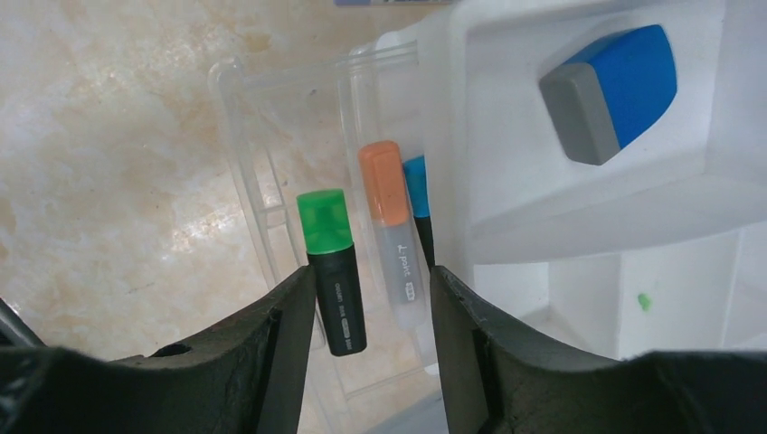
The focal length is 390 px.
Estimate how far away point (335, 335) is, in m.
0.232
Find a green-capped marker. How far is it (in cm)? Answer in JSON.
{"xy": [323, 212], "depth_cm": 20.5}
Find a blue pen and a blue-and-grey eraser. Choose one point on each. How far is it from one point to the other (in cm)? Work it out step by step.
Blue pen: at (413, 167), depth ≈ 21.9 cm
Blue-and-grey eraser: at (608, 90), depth ≈ 15.5 cm
Offset in the image plane ≈ 7.7 cm
Depth offset = 21.9 - 15.5 = 6.4 cm
Distance = √(offset in the image plane² + depth offset²) = √(7.7² + 6.4²) = 10.0 cm
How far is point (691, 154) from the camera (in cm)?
20.3
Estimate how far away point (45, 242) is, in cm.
31.3
